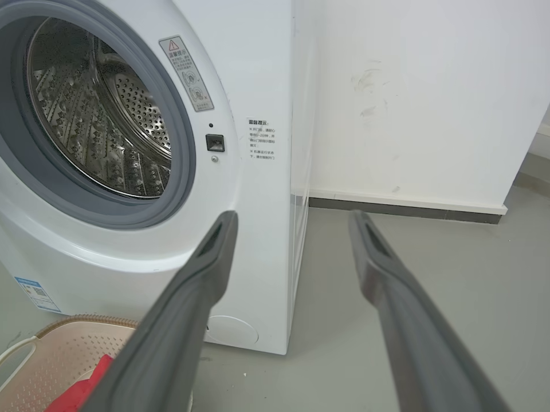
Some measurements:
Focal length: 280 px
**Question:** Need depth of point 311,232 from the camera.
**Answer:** 94.6 cm

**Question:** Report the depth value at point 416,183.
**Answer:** 93.5 cm

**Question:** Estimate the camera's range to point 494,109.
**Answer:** 76.4 cm

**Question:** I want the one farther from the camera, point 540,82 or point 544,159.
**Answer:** point 544,159

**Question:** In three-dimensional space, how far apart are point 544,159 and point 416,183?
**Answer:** 87.0 cm

